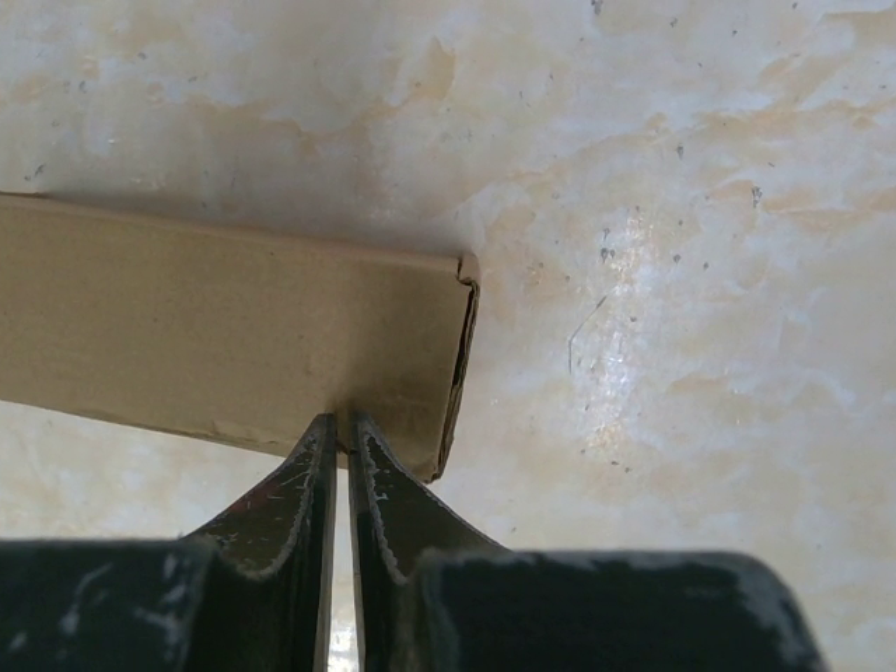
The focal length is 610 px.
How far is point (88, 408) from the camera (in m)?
0.156
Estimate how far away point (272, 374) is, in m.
0.149
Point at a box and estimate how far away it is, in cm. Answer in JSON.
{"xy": [179, 328], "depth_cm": 15.1}
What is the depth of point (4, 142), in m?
0.249
